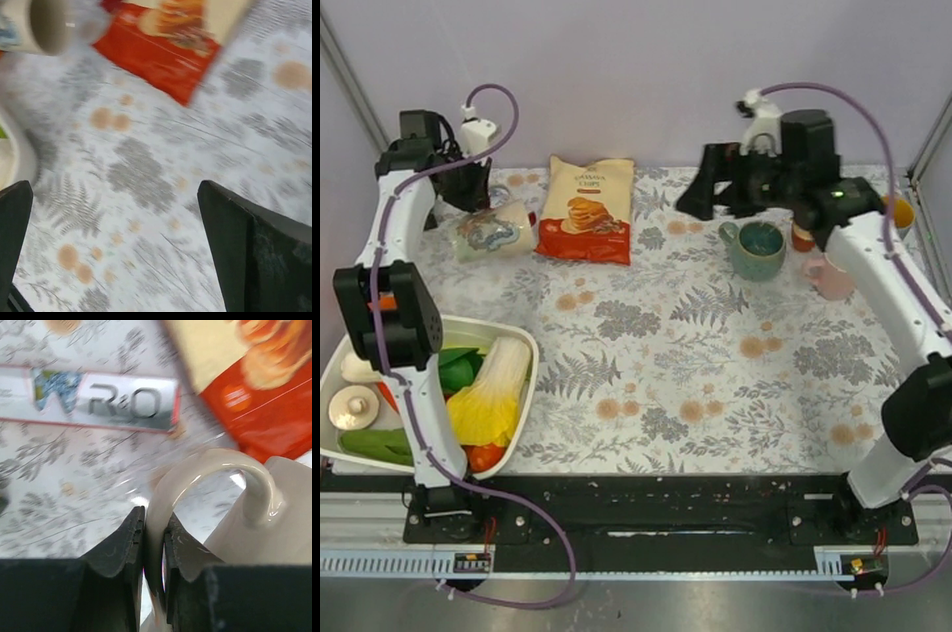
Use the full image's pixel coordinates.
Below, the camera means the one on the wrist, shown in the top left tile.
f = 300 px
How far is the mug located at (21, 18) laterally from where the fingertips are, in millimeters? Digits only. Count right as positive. -122
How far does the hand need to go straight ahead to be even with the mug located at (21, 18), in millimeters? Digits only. 297
